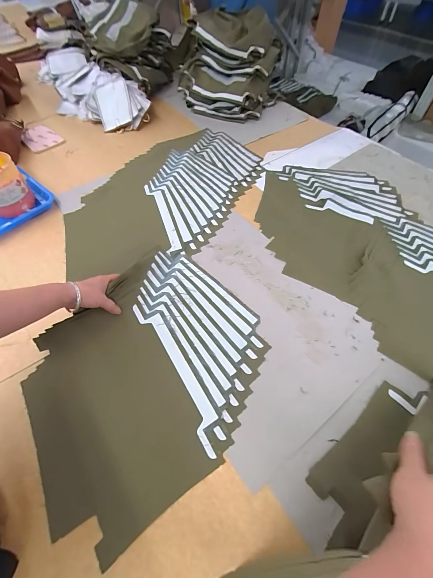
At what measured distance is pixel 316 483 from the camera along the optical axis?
395 millimetres

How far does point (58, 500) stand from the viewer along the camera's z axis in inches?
15.43

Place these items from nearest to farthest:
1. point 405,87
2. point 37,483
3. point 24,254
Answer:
point 37,483
point 24,254
point 405,87

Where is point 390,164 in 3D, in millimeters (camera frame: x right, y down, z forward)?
(523, -373, 778)

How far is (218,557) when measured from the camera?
0.358 metres

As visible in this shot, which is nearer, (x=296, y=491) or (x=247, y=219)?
(x=296, y=491)

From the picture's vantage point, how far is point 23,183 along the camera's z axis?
27.17 inches

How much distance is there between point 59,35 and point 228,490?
1992mm

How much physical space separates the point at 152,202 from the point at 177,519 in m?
0.698

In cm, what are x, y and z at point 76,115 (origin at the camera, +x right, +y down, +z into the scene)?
(-54.0, -66.8, 100.2)

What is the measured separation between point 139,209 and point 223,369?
50.6cm

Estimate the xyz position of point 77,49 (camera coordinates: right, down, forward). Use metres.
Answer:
(-0.614, -1.058, 1.145)

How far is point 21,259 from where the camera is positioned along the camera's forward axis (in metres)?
0.645

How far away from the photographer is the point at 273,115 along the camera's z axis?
100.1 centimetres

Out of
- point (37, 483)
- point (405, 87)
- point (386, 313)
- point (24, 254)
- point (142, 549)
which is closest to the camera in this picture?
point (142, 549)

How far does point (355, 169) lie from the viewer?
2.538ft

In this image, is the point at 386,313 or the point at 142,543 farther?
the point at 386,313

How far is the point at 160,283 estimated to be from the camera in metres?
0.586

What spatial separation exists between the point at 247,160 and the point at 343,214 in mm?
353

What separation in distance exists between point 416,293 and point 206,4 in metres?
1.345

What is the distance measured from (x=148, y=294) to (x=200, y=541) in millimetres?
415

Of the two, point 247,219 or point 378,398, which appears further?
point 247,219

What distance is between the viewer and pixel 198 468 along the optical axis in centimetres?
41.1
